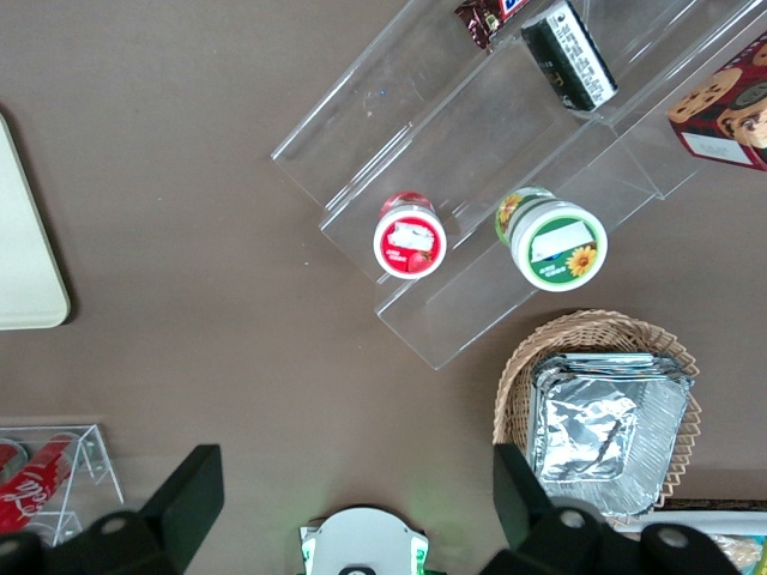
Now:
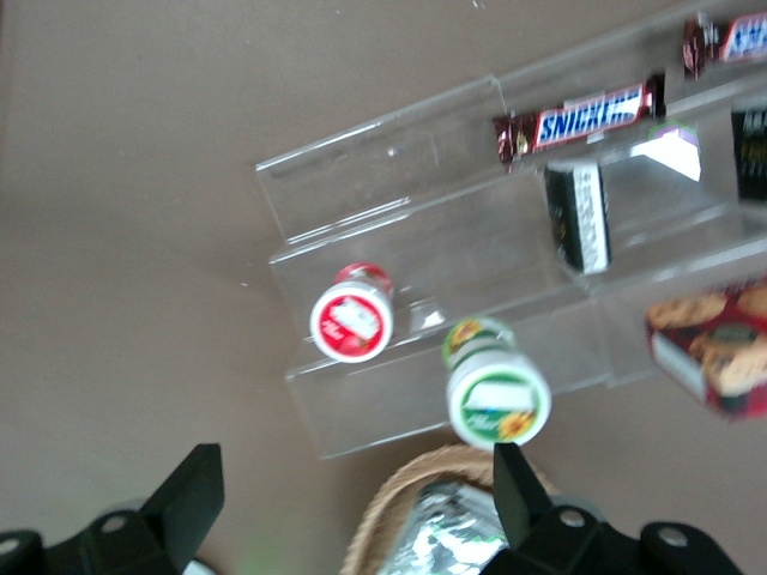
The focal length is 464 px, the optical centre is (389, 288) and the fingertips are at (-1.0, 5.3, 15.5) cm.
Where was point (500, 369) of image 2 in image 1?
[548, 217]
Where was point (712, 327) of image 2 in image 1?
[734, 94]
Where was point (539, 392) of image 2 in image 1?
[591, 221]
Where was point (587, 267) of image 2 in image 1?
[596, 100]
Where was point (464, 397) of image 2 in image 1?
[528, 254]
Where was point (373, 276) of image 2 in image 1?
[410, 199]
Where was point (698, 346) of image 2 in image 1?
[724, 118]
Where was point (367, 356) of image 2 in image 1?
[434, 264]
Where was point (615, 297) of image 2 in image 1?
[634, 116]
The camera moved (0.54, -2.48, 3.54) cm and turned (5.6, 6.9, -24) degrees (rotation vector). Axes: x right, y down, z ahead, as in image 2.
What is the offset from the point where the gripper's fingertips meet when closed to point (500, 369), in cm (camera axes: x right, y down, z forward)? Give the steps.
In image 1: (548, 217)
Lens distortion: small
Without the rotation = (548, 217) rotated by (-5.6, -6.9, 24) degrees = (494, 320)
Disparity in y = 320 - 369 = -49 px
Pixels from centre = 320 - 288 = 32 px
Depth = (focal length × move down - pixels from centre × move ahead) / disparity = (464 × (-2.48) - 32 × 3.54) / (-49) = (-1150.72 - 113.28) / (-49) = -1264 / (-49) = 25.8 cm
Right of the camera = (x - centre x) × depth / focal length = (500 - 389) × 25.8 / 464 = 6.2 cm
Down from the camera = (y - centre y) × depth / focal length = (369 - 288) × 25.8 / 464 = 4.5 cm
From the fingertips = (right, down, depth) - fingertips = (6.2, 4.5, 25.8) - (-1.0, 5.3, 15.5) = (7.2, -0.8, 10.3) cm
Between the fingers? no
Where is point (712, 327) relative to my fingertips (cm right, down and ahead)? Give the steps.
In image 1: (734, 94)
Lens distortion: small
Without the rotation = (734, 94) rotated by (-5.6, -6.9, 24) degrees = (684, 286)
Disparity in y = 286 - 327 = -41 px
Pixels from centre = 286 - 288 = -2 px
Depth = (focal length × move down - pixels from centre × move ahead) / disparity = (464 × (-2.48) - (-2) × 3.54) / (-41) = (-1150.72 - (-7.08)) / (-41) = -1143.64 / (-41) = 27.9 cm
Right of the camera ≈ 19.8 cm
Down from the camera ≈ 2.4 cm
From the fingertips = (right, down, depth) - fingertips = (19.8, 2.4, 27.9) - (-1.0, 5.3, 15.5) = (20.8, -2.9, 12.4) cm
Between the fingers? no
